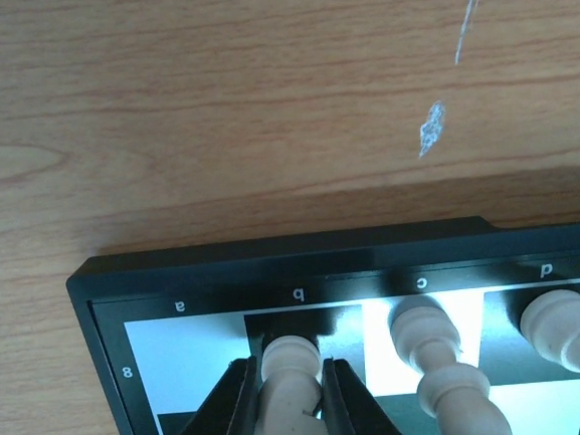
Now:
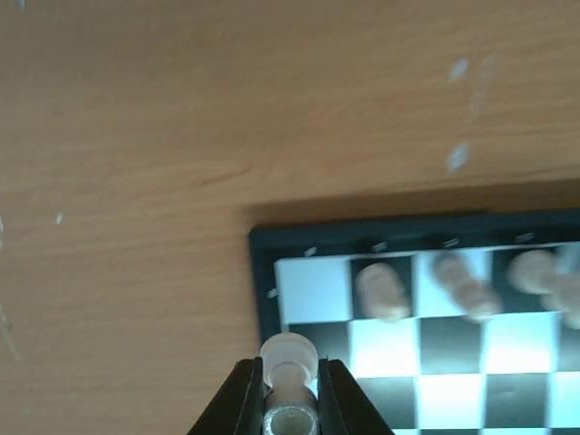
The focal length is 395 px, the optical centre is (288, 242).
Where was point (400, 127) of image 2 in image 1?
[328, 74]
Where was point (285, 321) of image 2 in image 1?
[153, 415]
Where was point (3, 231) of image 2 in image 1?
out of view
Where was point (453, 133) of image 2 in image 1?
[423, 83]
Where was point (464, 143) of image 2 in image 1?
[442, 102]
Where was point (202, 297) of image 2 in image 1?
[30, 369]
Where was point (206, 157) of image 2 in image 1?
out of view
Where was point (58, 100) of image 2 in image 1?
out of view
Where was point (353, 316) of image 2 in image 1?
hidden
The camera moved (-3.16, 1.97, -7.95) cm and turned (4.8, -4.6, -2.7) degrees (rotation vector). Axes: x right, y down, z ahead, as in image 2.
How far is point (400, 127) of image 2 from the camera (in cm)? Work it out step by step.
Same point in image 1: (328, 74)
Lens distortion: small
With the camera's turn undone = (328, 74) rotated by (-4.8, 4.6, 2.7) degrees = (366, 113)
Disparity in x = 366 - 400 = -34 px
Pixels from centre = 366 - 288 = 78 px
Depth = (focal length * move right - pixels from centre * move ahead) / disparity = (395 * (-3.16) - 78 * (-7.95)) / (-34) = (-1248.2 - (-620.1)) / (-34) = -628.1 / (-34) = 18.5 cm
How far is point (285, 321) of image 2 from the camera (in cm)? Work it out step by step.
Same point in image 1: (153, 415)
Lens distortion: small
With the camera's turn undone = (153, 415) rotated by (-4.8, 4.6, 2.7) degrees = (174, 445)
Disparity in y = 445 - 321 = 124 px
Pixels from centre = 445 - 242 = 203 px
Depth = (focal length * move down - pixels from centre * move ahead) / disparity = (395 * 1.97 - 203 * (-7.95)) / 124 = (778.15 - (-1613.85)) / 124 = 2392 / 124 = 19.3 cm
